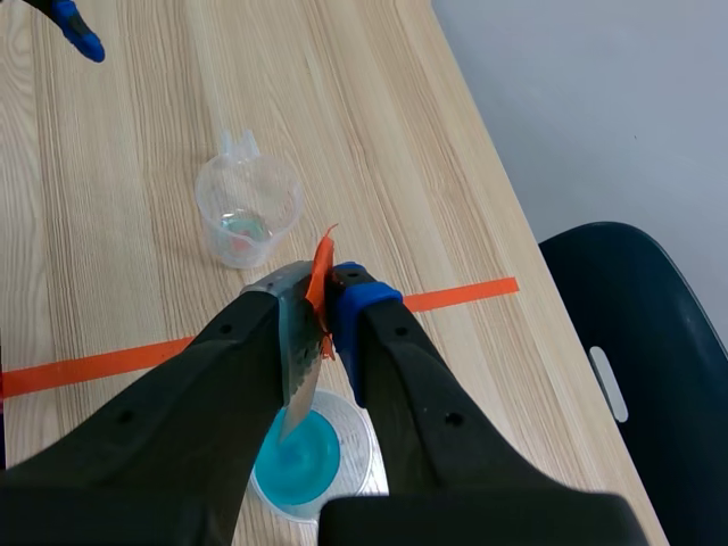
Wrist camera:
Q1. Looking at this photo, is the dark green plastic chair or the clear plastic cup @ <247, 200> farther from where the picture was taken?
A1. That's the dark green plastic chair.

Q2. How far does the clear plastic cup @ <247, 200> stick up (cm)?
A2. I'd say 9.0 centimetres.

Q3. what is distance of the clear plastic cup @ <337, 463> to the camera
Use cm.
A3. 39.6 centimetres.

